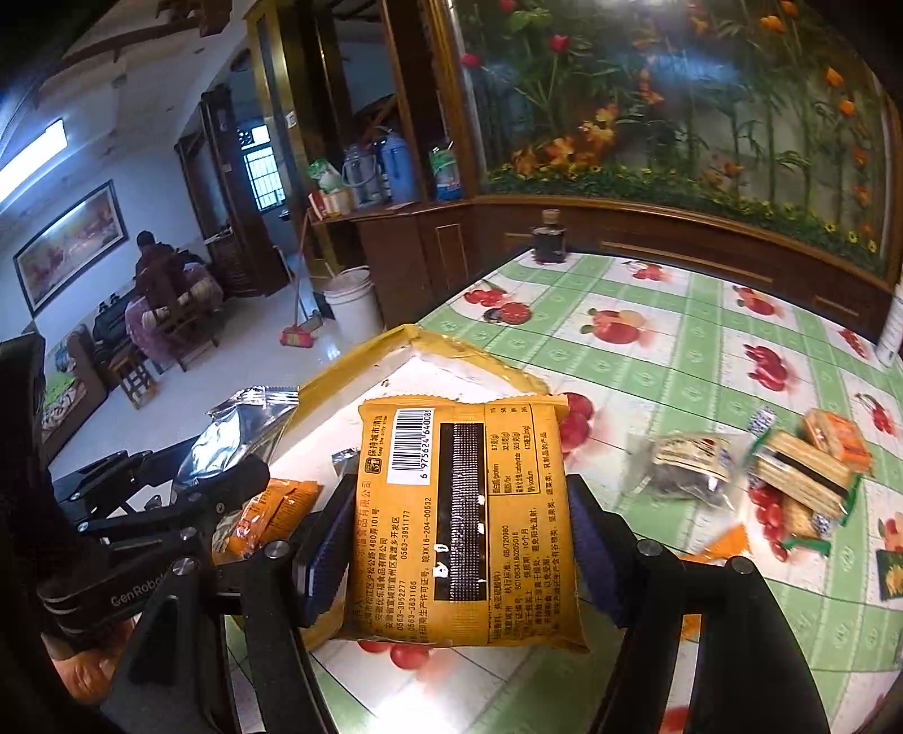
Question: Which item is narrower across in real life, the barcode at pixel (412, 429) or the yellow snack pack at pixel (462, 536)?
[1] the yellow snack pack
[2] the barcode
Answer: 2

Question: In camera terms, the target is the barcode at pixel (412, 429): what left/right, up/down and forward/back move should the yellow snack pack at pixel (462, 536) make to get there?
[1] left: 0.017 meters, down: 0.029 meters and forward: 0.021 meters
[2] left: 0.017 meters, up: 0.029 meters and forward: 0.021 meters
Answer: 2

